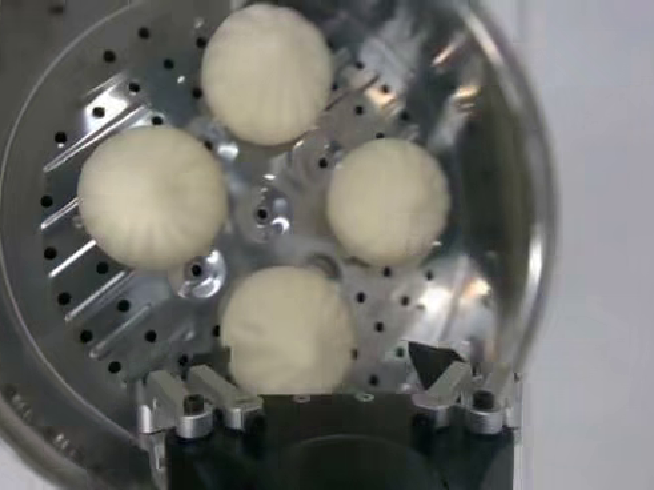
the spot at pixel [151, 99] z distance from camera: 250 millimeters.
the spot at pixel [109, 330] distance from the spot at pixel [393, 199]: 168 millimeters.
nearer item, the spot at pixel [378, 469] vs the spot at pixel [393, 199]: The spot at pixel [378, 469].
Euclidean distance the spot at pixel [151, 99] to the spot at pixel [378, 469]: 226 millimeters.
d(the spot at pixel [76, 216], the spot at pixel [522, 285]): 239 millimeters.
